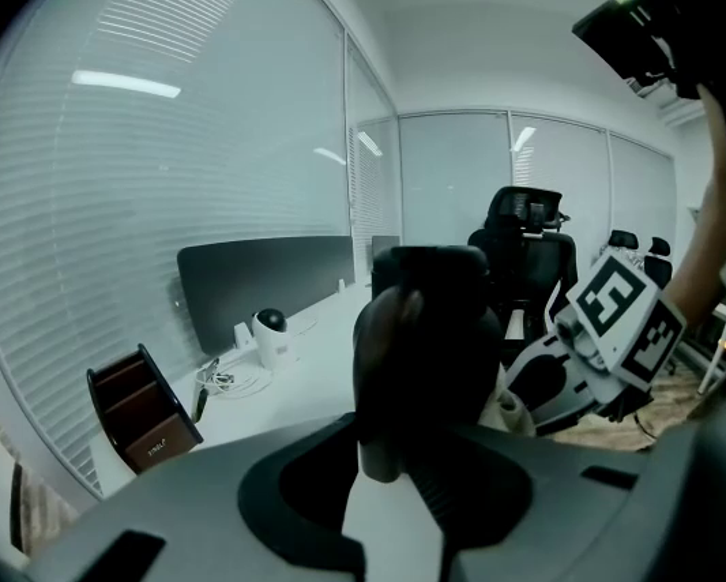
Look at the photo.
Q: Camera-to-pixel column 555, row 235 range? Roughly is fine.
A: Around 642 millimeters.
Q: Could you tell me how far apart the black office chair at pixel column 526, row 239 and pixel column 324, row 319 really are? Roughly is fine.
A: Around 858 millimeters.
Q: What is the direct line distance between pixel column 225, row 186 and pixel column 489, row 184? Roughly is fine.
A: Around 2022 millimeters.
